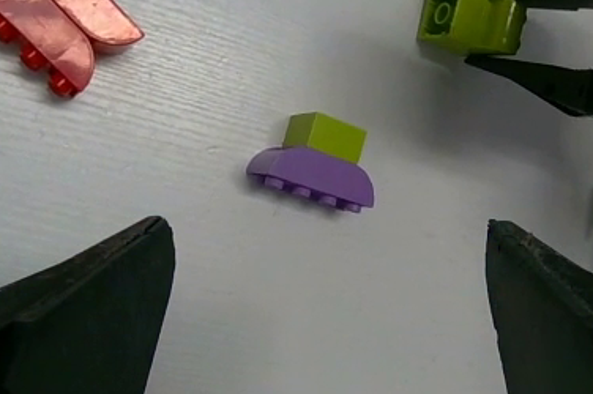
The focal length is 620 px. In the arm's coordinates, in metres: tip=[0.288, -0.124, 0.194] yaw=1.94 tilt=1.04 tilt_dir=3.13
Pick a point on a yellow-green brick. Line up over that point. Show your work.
Yellow-green brick: at (320, 133)
Where the gripper would land: (143, 211)
Gap right in the picture: about 0.080 m
Gap up in the picture: about 0.040 m
Picture right, in the arm's axes = (cos(yaw), sin(yaw)) = (cos(1.94), sin(1.94)) = (-0.361, 0.933)
Picture up, in the arm's axes = (-sin(yaw), cos(yaw)) = (-0.933, -0.361)
Move = gap right * picture right + gap up * picture up = 0.080 * (-0.361, 0.933) + 0.040 * (-0.933, -0.361) = (-0.066, 0.060) m
Target = tip + move = (0.288, -0.124) + (-0.066, 0.060) = (0.222, -0.064) m
Length of the move = sqrt((-0.066)^2 + 0.060^2) = 0.089 m
Lined up already (within 0.02 m)? 0.089 >= 0.02, so no
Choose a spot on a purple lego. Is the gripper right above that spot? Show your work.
Purple lego: at (303, 172)
Where the gripper would land: (143, 211)
Gap right in the picture: about 0.070 m
Gap up in the picture: about 0.020 m
Picture right, in the arm's axes = (cos(yaw), sin(yaw)) = (cos(1.94), sin(1.94)) = (-0.361, 0.933)
Picture up, in the arm's axes = (-sin(yaw), cos(yaw)) = (-0.933, -0.361)
Move = gap right * picture right + gap up * picture up = 0.070 * (-0.361, 0.933) + 0.020 * (-0.933, -0.361) = (-0.044, 0.058) m
Target = tip + move = (0.288, -0.124) + (-0.044, 0.058) = (0.244, -0.066) m
Length of the move = sqrt((-0.044)^2 + 0.058^2) = 0.073 m
Lined up (within 0.02 m)? 0.073 >= 0.02, so no
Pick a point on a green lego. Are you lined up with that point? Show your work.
Green lego: at (464, 19)
Where the gripper would land: (143, 211)
Gap right in the picture: about 0.171 m
Gap up in the picture: about 0.111 m
Picture right, in the arm's axes = (cos(yaw), sin(yaw)) = (cos(1.94), sin(1.94)) = (-0.361, 0.933)
Picture up, in the arm's axes = (-sin(yaw), cos(yaw)) = (-0.933, -0.361)
Move = gap right * picture right + gap up * picture up = 0.171 * (-0.361, 0.933) + 0.111 * (-0.933, -0.361) = (-0.165, 0.119) m
Target = tip + move = (0.288, -0.124) + (-0.165, 0.119) = (0.123, -0.005) m
Length of the move = sqrt((-0.165)^2 + 0.119^2) = 0.203 m
Lined up (within 0.02 m)? 0.203 >= 0.02, so no
